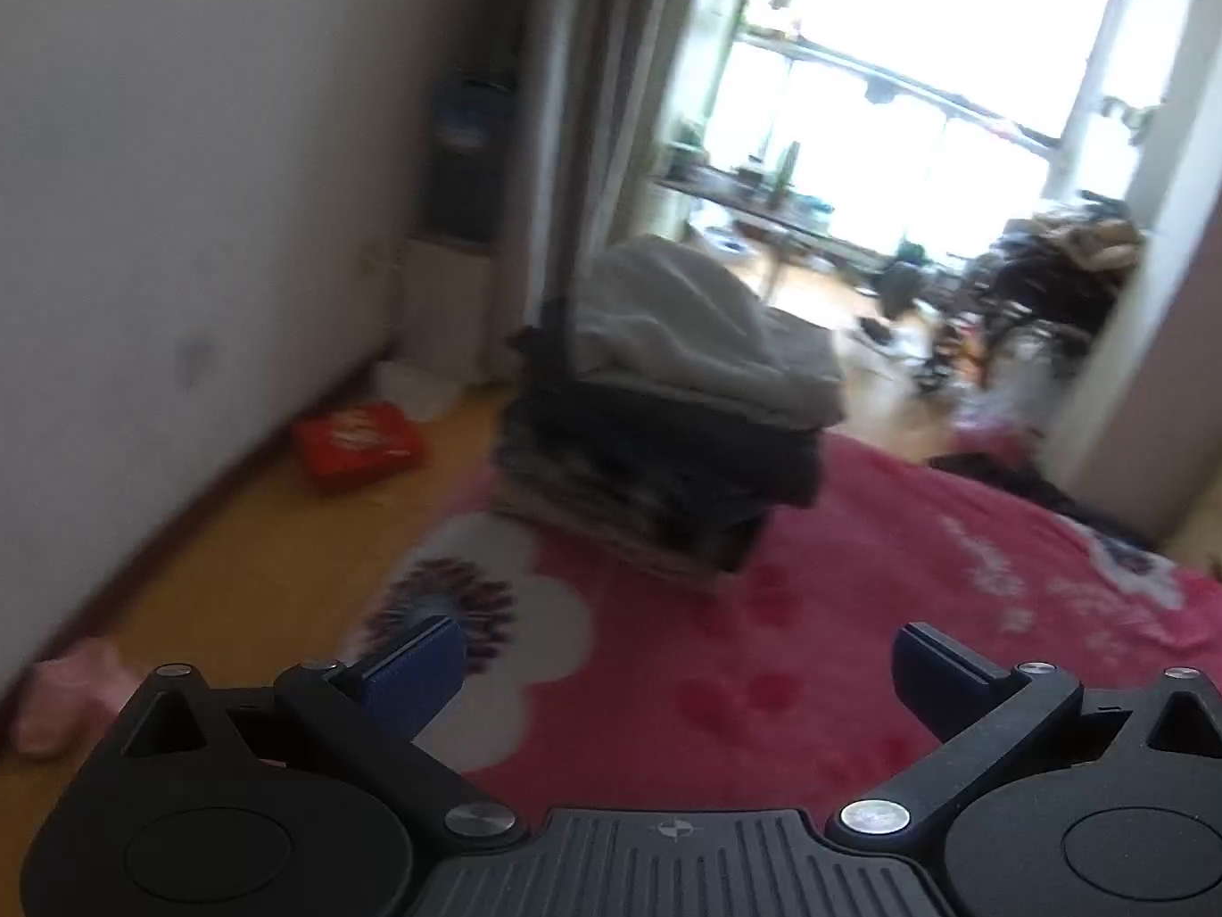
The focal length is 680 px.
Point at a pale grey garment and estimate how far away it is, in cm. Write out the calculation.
Pixel: (663, 318)
Edge pixels: (572, 297), (836, 359)
Size in the image = √((836 - 572)² + (359 - 297)²) = 271 px
Actual size ≈ 22.0 cm
Depth = focal length · actual size / size in the image = 680 · 22.0 / 271 = 55.2 cm
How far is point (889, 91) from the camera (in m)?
2.637
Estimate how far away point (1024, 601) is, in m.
0.657
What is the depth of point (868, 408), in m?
2.064
